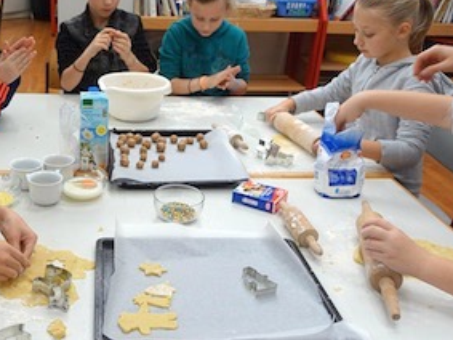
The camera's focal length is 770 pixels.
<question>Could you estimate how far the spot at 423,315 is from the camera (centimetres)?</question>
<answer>134.4 cm</answer>
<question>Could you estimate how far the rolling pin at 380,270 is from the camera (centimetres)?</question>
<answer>139.0 cm</answer>
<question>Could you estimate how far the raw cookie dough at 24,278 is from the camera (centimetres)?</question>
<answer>137.8 cm</answer>
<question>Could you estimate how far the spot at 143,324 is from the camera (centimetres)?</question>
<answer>125.2 cm</answer>
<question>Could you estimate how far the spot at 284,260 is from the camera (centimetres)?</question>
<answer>144.8 cm</answer>
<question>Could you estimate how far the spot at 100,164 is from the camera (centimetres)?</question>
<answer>184.1 cm</answer>
